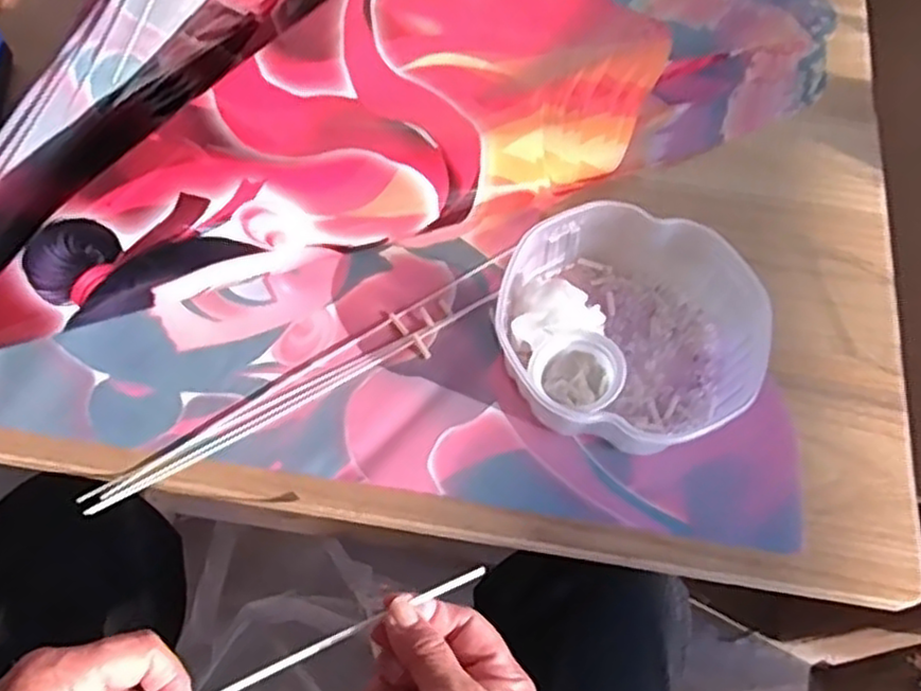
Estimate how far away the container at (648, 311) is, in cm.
45.4
